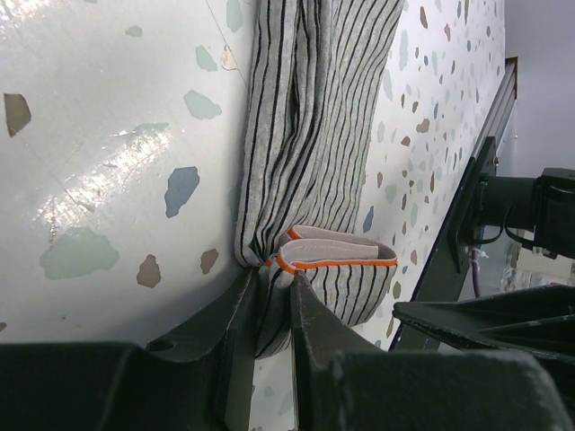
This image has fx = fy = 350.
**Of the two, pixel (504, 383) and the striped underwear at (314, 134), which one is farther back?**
striped underwear at (314, 134)

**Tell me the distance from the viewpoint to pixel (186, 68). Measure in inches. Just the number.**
4.6

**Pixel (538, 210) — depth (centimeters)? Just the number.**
38.1

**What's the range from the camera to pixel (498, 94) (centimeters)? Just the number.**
51.5

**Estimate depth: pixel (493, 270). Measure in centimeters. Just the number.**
62.7

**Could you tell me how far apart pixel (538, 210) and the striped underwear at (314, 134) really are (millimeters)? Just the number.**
348

